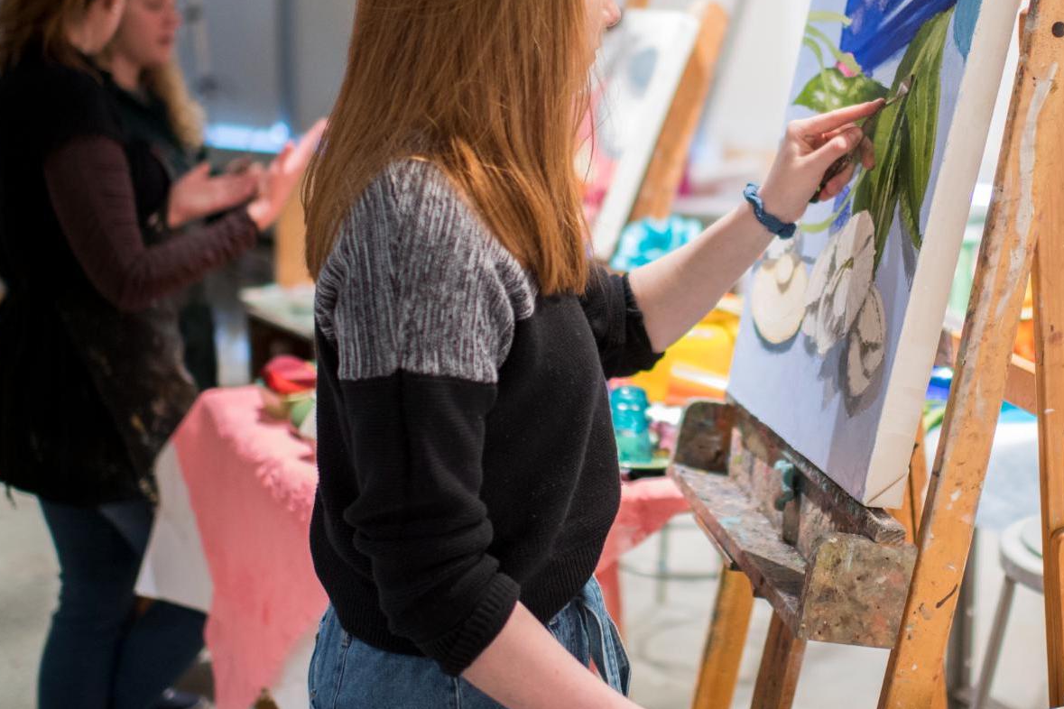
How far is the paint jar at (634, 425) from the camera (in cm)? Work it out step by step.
Edges: (627, 384), (636, 465)
Real size ~ 11.7 cm
Apparent size = sqrt((636 - 627)**2 + (465 - 384)**2) = 81 px
Focal length ~ 1440 px
Distance = focal length * real size / apparent size = 1440 * 11.7 / 81 = 208.0 cm
